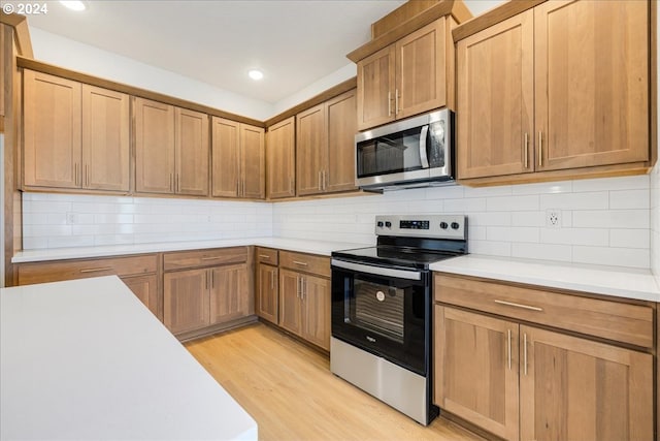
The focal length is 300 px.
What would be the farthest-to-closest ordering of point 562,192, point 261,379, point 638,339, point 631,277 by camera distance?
point 261,379 > point 562,192 > point 631,277 > point 638,339

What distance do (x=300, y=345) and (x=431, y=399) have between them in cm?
139

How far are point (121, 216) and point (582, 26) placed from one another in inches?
145

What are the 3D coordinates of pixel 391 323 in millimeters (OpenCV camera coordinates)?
(388, 653, 1912)

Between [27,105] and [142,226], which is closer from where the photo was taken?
[27,105]

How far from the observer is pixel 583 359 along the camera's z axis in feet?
4.15

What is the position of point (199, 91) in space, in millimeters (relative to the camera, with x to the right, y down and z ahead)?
(-1484, -1467, 3438)

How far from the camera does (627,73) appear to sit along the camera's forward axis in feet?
4.49

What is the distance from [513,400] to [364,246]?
1.63 meters

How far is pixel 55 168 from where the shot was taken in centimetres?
241

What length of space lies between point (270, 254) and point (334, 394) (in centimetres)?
146

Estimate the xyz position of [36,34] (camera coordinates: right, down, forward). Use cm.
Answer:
(-243, -154, 250)

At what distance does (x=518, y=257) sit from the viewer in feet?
6.31

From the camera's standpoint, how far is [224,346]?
2.79 m

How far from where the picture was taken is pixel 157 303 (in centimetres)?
266

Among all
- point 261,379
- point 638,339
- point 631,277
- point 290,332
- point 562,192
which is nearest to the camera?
point 638,339

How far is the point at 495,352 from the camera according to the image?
152 cm

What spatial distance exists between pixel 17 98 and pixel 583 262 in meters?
3.92

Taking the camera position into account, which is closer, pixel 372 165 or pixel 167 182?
pixel 372 165

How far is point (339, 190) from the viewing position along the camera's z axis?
274 centimetres

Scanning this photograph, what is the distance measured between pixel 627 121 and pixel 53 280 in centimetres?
355

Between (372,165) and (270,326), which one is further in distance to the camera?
(270,326)

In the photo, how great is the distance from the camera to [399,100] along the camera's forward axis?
2127mm
